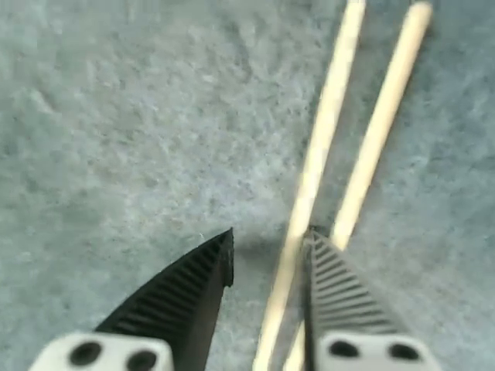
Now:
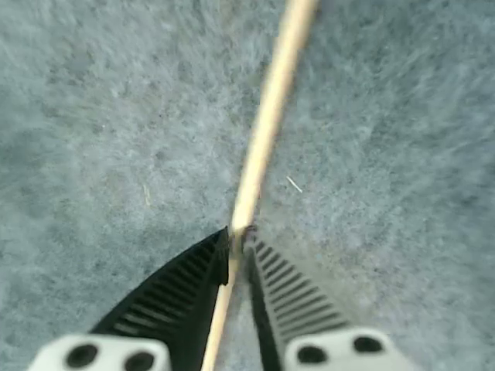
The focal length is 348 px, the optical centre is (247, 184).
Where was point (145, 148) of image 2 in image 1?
[190, 198]
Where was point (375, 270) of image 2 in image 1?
[439, 293]
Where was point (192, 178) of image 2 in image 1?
[240, 222]
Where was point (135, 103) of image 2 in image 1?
[176, 156]
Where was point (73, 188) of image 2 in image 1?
[121, 243]
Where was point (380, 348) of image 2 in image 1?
on the gripper
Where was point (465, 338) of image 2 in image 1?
out of view
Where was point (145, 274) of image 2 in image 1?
hidden
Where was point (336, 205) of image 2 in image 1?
[393, 234]
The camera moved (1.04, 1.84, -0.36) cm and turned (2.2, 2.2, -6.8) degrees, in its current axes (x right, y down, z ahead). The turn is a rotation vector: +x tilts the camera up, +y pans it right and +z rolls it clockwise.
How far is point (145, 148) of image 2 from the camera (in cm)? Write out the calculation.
Match in image 1: (190, 198)
Lens distortion: small
With the camera's turn undone = (190, 198) rotated by (-2.2, -2.2, 6.8) degrees = (174, 204)
Parallax in y = 204 - 148 = 56 px
Pixels from centre = 204 - 184 = 20 px
Depth = (focal length × move down - pixels from centre × move ahead) / parallax = (348 × 1.84 - 20 × (-0.36)) / 56 = (640.32 - (-7.2)) / 56 = 647.52 / 56 = 11.6 cm
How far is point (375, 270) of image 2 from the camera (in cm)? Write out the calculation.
Match in image 1: (439, 293)
Lens distortion: small
With the camera's turn undone = (439, 293) rotated by (-2.2, -2.2, 6.8) degrees = (410, 327)
Parallax in y = 327 - 270 = 57 px
Pixels from centre = 327 - 184 = 143 px
Depth = (focal length × move down - pixels from centre × move ahead) / parallax = (348 × 1.84 - 143 × (-0.36)) / 57 = (640.32 - (-51.48)) / 57 = 691.8 / 57 = 12.1 cm
